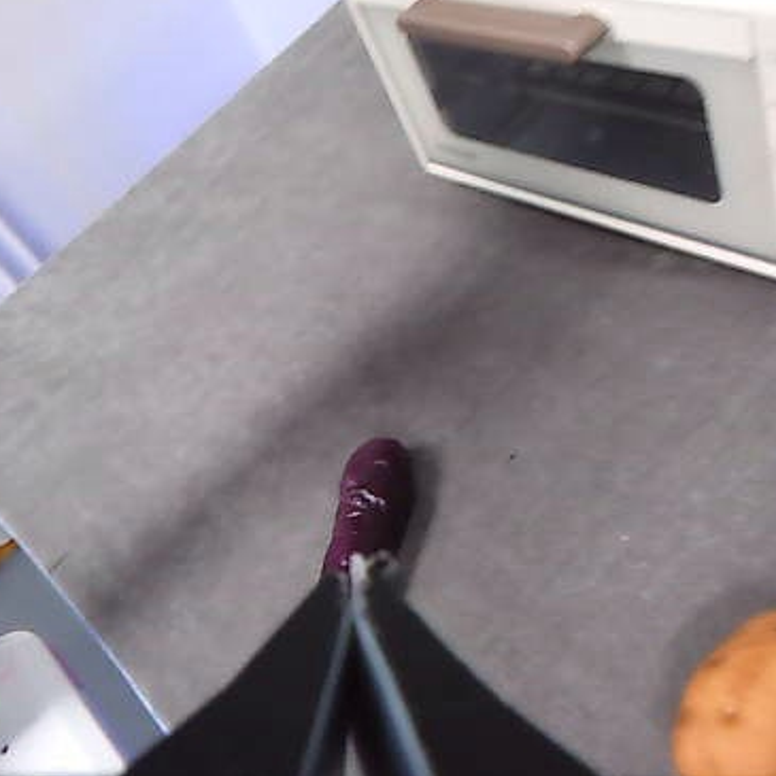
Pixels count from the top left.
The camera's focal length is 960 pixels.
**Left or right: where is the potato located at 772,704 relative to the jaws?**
right

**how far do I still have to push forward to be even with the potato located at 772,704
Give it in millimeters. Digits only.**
204

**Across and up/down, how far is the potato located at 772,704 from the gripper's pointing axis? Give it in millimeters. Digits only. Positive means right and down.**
169, 180

